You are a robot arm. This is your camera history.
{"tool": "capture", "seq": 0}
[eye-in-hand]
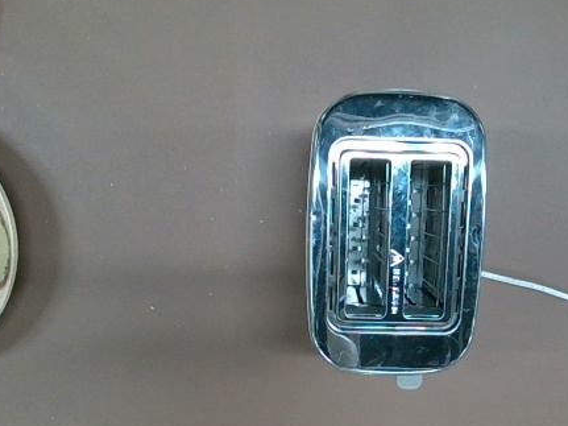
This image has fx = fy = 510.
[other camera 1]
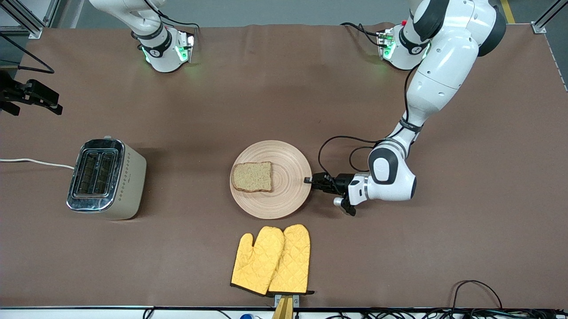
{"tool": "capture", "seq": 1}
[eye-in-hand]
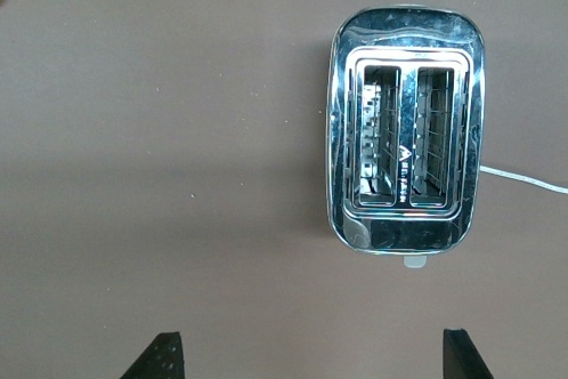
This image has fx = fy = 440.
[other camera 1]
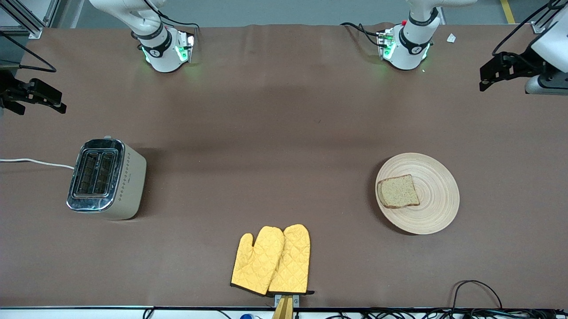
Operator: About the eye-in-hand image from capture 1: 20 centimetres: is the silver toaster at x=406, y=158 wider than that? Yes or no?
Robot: No.
